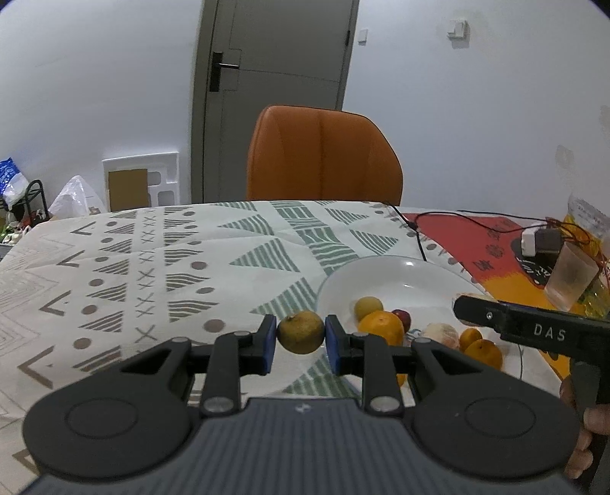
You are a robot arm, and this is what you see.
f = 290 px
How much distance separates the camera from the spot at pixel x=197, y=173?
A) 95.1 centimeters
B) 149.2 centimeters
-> B
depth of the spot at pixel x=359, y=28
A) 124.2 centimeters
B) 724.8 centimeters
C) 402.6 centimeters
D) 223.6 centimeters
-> A
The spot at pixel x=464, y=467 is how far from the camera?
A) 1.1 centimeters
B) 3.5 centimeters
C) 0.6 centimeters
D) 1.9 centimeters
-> B
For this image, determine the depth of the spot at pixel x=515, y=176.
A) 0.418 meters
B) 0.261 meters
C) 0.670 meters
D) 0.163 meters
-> C
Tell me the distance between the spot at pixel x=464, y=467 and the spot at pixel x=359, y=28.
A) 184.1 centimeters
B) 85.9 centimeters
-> A
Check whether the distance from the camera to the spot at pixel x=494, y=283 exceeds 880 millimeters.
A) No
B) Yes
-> A
